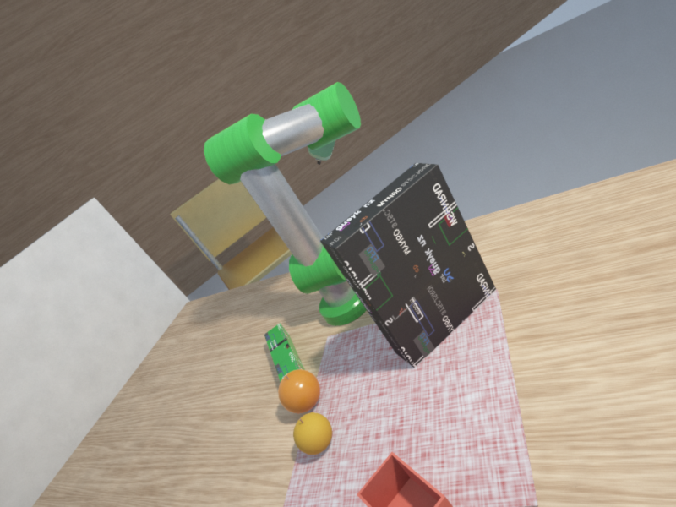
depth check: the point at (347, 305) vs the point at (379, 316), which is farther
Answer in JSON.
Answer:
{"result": "point at (347, 305)"}
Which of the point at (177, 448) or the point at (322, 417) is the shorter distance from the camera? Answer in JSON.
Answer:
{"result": "point at (322, 417)"}
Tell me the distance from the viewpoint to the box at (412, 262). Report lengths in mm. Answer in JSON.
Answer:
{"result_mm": 676}
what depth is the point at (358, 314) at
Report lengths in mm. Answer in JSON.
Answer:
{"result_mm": 918}
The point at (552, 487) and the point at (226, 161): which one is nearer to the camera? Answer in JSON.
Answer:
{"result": "point at (552, 487)"}
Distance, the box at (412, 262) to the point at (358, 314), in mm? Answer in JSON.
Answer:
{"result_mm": 279}
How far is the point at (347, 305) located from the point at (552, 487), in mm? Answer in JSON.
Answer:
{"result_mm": 509}
